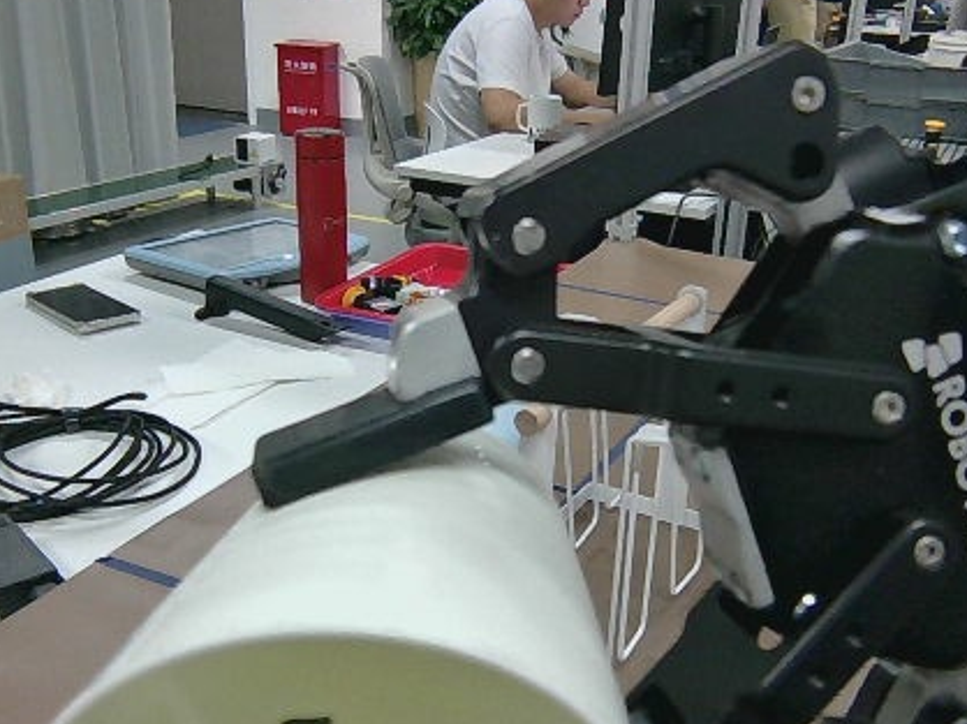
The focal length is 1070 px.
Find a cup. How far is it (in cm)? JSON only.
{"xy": [410, 604], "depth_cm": 14.0}
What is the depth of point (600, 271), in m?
1.342
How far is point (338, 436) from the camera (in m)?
0.161
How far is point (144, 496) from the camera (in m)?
0.925
